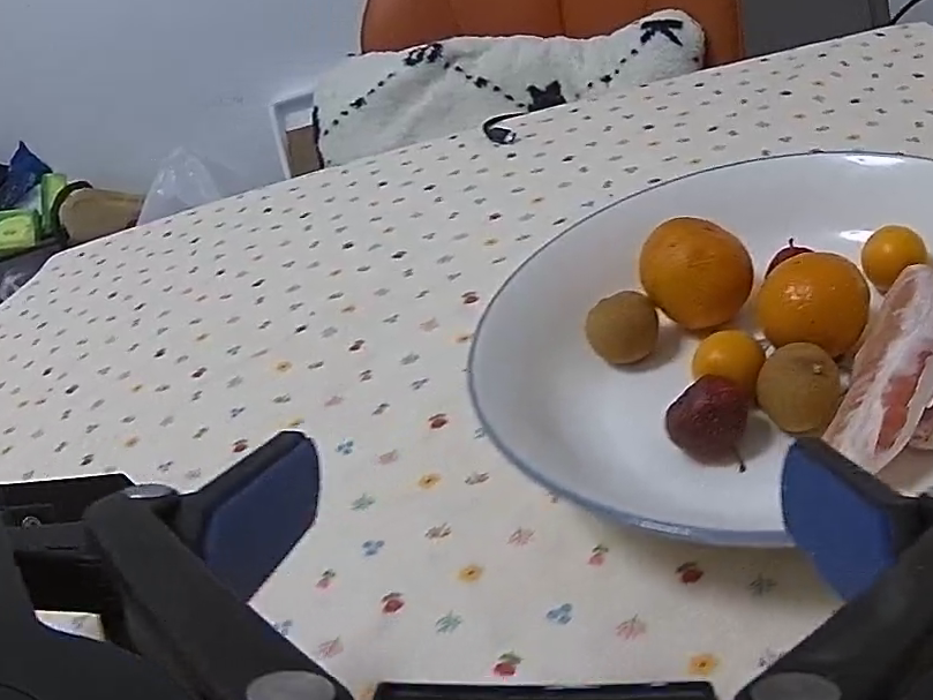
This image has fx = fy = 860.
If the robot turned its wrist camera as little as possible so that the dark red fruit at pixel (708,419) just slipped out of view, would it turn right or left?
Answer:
left
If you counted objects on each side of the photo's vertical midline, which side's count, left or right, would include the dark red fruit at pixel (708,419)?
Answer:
right
